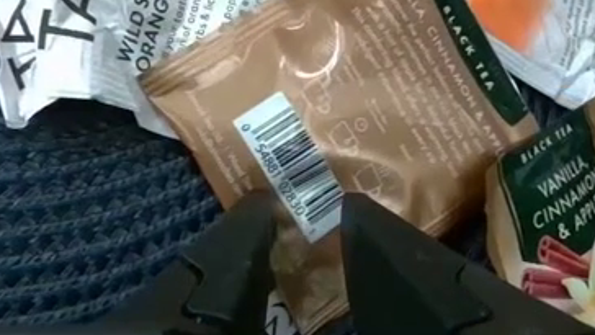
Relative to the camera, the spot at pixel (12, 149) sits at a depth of 8 centimetres.
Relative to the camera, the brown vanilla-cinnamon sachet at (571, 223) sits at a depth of 12 centimetres.
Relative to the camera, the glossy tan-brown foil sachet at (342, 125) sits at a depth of 10 centimetres.
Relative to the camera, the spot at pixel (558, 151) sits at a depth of 13 centimetres.
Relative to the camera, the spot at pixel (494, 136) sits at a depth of 11 centimetres.
